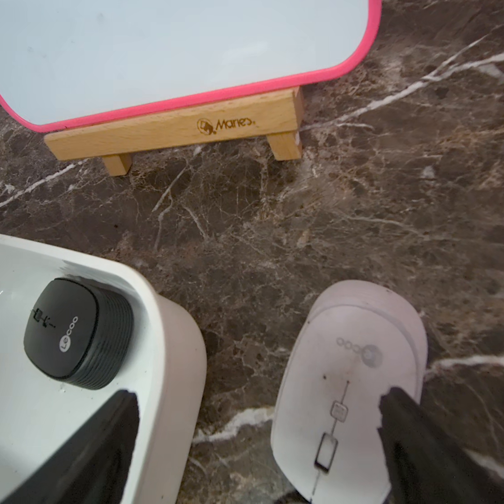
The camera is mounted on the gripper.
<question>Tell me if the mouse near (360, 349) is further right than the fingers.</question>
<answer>Yes</answer>
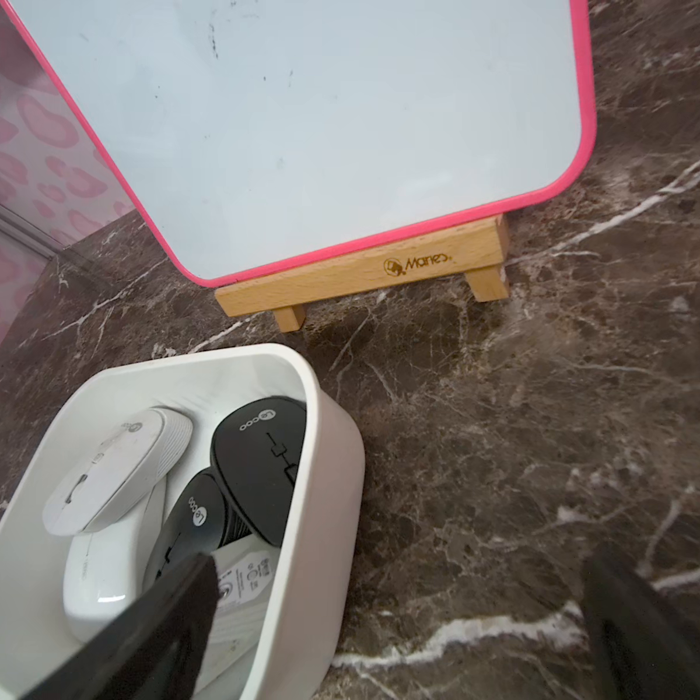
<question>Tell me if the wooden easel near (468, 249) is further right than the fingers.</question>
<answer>Yes</answer>
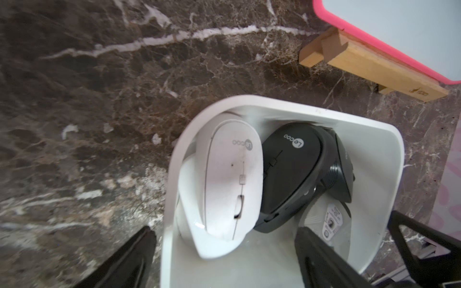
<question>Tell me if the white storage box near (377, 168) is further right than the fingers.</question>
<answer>Yes</answer>
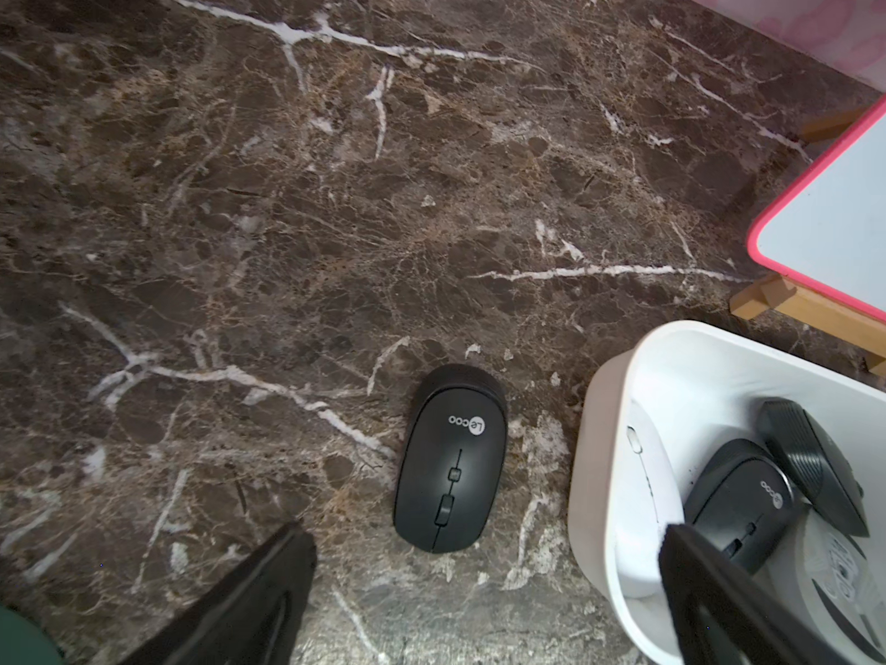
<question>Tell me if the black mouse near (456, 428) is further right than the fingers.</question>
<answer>No</answer>
